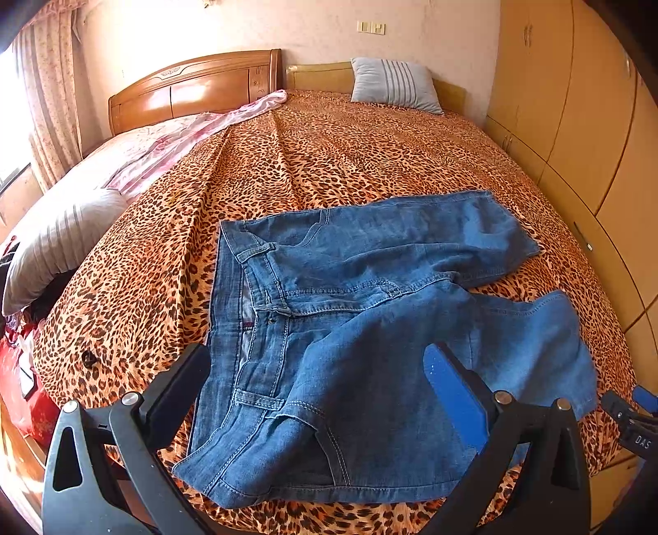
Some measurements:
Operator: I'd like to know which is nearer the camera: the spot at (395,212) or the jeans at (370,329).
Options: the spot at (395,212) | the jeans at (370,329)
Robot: the jeans at (370,329)
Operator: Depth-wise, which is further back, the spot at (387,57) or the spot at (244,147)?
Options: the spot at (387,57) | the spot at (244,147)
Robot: the spot at (387,57)
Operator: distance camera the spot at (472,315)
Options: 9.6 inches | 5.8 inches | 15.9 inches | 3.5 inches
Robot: 9.6 inches
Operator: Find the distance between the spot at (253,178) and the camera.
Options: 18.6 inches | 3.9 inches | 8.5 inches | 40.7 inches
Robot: 18.6 inches
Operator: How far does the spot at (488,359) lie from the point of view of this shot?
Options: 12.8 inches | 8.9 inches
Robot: 8.9 inches
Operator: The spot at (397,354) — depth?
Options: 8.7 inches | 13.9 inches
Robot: 8.7 inches
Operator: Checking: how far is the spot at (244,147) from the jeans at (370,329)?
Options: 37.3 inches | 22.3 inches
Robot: 22.3 inches
